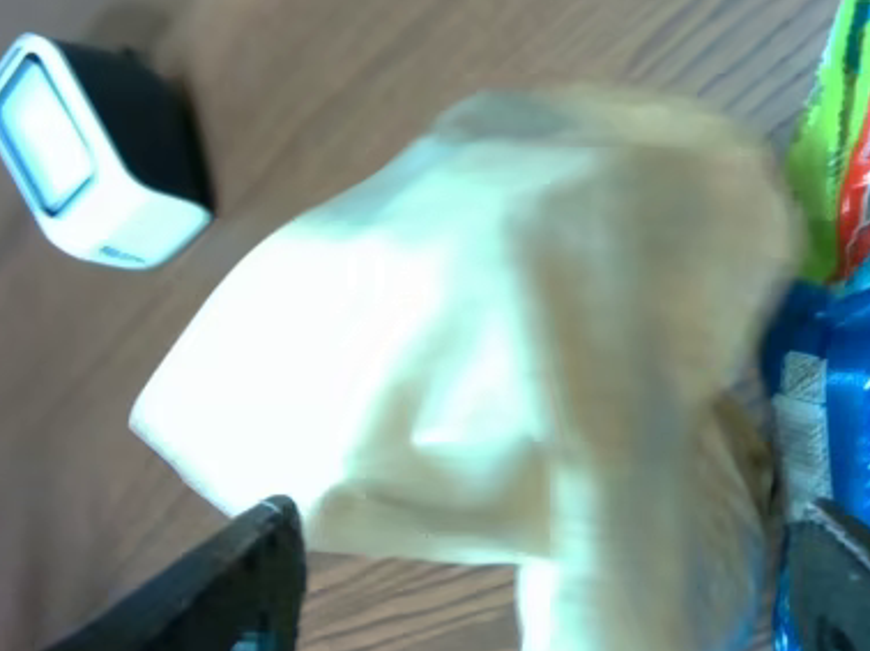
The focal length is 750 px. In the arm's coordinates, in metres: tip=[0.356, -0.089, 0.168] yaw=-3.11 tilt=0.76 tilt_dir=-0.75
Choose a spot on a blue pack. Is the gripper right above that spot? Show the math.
Blue pack: pixel (864, 348)
Spot straight below the gripper: (798, 428)
Error right in the image: about 0.017 m
Error up in the image: about 0.021 m
Image right, in the arm's axes = (cos(yaw), sin(yaw)) = (cos(-3.11), sin(-3.11)) = (-1.000, -0.032)
Image up, in the arm's axes = (-sin(yaw), cos(yaw)) = (0.032, -1.000)
Move = error right * image right + error up * image up = 0.017 * (-1.000, -0.032) + 0.021 * (0.032, -1.000) = (-0.016, -0.022) m
New position = tip + move = (0.356, -0.089) + (-0.016, -0.022) = (0.340, -0.111) m
Distance to move = sqrt((-0.016)^2 + (-0.022)^2) = 0.027 m
Lined up (within 0.02 m)? 0.027 >= 0.02, so no
